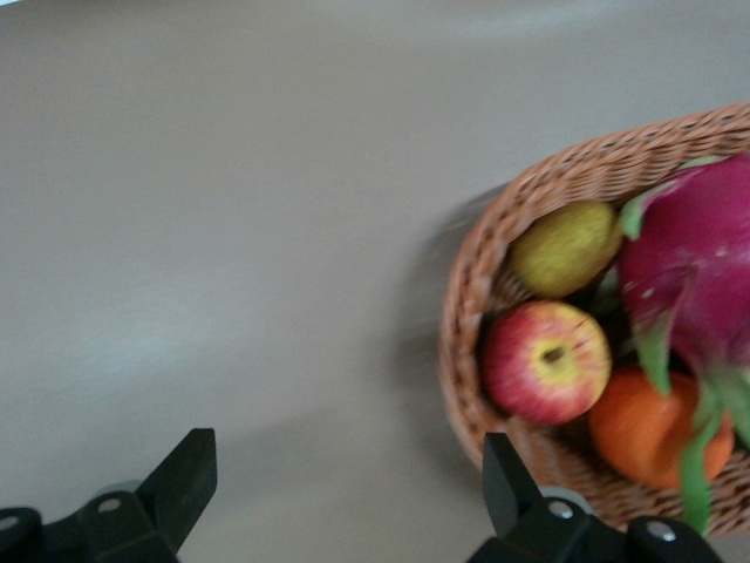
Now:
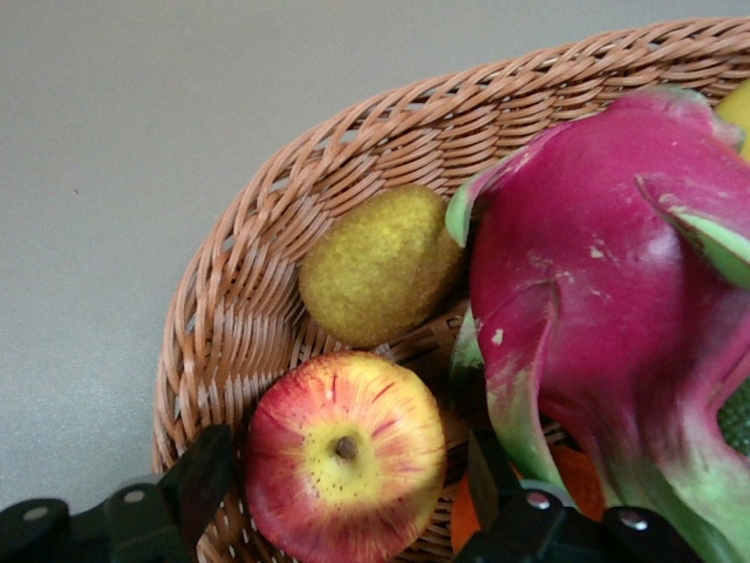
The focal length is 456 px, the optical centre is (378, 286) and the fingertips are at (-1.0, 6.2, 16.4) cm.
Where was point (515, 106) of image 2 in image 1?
[663, 150]
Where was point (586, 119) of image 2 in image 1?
[716, 164]
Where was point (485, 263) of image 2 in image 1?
[641, 251]
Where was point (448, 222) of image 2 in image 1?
[622, 226]
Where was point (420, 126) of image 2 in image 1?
[604, 163]
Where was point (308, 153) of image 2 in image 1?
[537, 180]
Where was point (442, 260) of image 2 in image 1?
[612, 249]
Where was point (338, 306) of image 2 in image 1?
[547, 274]
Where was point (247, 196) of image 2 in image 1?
[500, 207]
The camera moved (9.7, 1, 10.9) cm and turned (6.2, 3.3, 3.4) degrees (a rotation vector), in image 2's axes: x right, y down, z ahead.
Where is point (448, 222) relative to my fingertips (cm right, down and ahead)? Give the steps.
Match in image 1: (622, 226)
Lens distortion: small
Without the rotation = (622, 226) rotated by (-6.2, -3.3, -3.4) degrees = (585, 264)
Parallax in x = 585 − 448 = 137 px
Pixels from centre = 585 − 378 = 207 px
Depth = (focal length × move right − pixels from centre × move ahead) / parallax = (456 × 9.7 − 207 × 10.9) / 137 = (4423.2 − 2256.3) / 137 = 2166.9 / 137 = 15.8 cm
Right of the camera = (x − centre x) × depth / focal length = (448 − 378) × 15.8 / 456 = 2.4 cm
Down from the camera = (y − centre y) × depth / focal length = (222 − 286) × 15.8 / 456 = -2.2 cm
From the fingertips = (right, down, depth) − fingertips = (2.4, -2.2, 15.8) − (-1.0, 6.2, 16.4) = (3.4, -8.4, -0.6) cm
Between the fingers? no
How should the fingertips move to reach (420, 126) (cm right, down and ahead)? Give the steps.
Match in image 1: (604, 163)
Lens distortion: small
Without the rotation = (604, 163) rotated by (-6.2, -3.3, -3.4) degrees = (561, 205)
Parallax in x = 561 − 420 = 141 px
Pixels from centre = 561 − 378 = 183 px
Depth = (focal length × move right − pixels from centre × move ahead) / parallax = (456 × 9.7 − 183 × 10.9) / 141 = (4423.2 − 1994.7) / 141 = 2428.5 / 141 = 17.2 cm
Right of the camera = (x − centre x) × depth / focal length = (420 − 378) × 17.2 / 456 = 1.6 cm
Down from the camera = (y − centre y) × depth / focal length = (126 − 286) × 17.2 / 456 = -6.0 cm
From the fingertips = (right, down, depth) − fingertips = (1.6, -6.0, 17.2) − (-1.0, 6.2, 16.4) = (2.6, -12.2, 0.8) cm
Between the fingers? no
